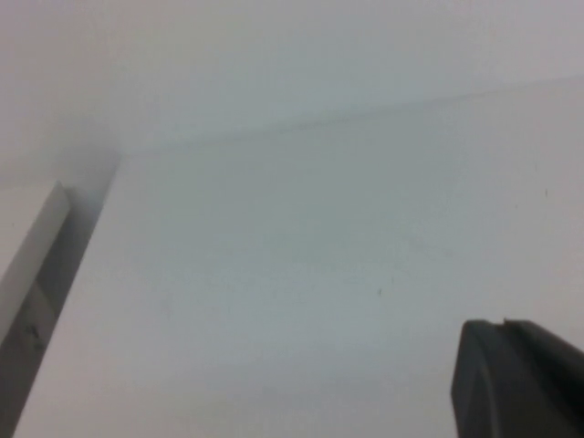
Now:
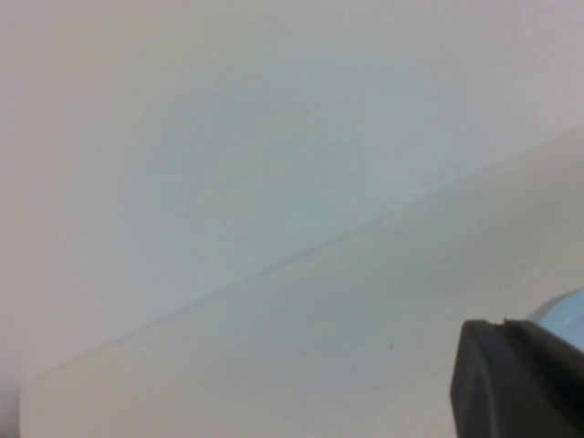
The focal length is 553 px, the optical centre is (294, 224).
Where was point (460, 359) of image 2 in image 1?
on the gripper
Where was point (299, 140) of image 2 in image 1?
out of view
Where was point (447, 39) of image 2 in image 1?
out of view
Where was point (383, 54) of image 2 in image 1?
out of view
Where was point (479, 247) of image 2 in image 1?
out of view
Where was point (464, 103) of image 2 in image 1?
out of view
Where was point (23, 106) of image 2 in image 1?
out of view
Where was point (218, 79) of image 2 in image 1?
out of view
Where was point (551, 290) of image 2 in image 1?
out of view
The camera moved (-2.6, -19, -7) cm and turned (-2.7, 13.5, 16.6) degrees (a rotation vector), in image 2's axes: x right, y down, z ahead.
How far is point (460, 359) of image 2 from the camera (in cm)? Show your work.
Same point in image 1: it moves with the camera, so can't triangulate
Depth: about 11.5 cm
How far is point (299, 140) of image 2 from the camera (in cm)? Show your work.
Same point in image 1: out of view, so can't triangulate
Depth: about 60.3 cm
